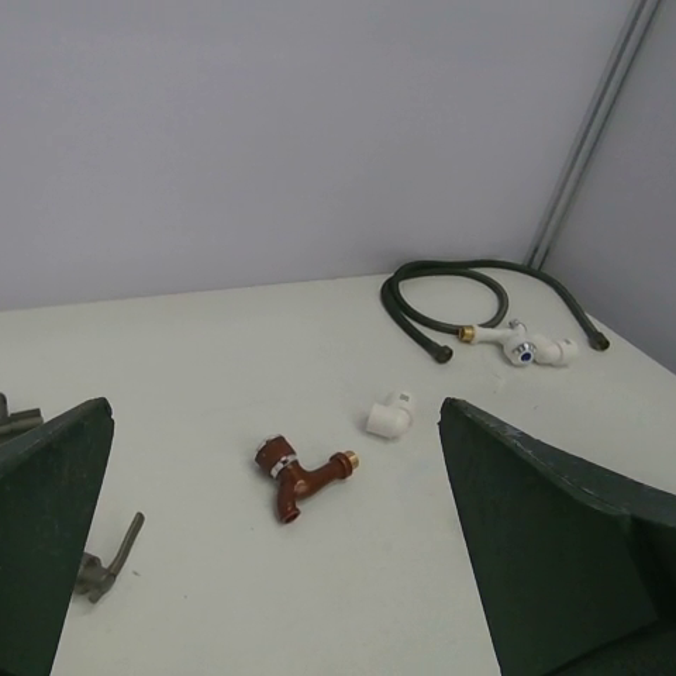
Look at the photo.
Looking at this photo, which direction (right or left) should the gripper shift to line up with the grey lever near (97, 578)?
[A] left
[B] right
[A] left
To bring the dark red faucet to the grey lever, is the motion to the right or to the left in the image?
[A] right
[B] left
[B] left
